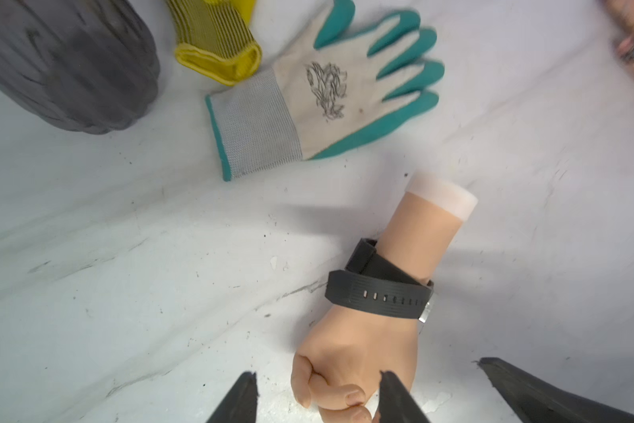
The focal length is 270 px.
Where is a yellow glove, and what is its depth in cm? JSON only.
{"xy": [217, 47], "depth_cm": 21.3}
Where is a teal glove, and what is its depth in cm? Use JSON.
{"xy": [342, 90], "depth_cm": 23.7}
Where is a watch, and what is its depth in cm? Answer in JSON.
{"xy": [373, 287], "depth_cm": 17.3}
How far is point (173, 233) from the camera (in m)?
0.225
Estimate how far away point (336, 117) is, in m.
0.237
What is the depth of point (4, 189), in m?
0.208
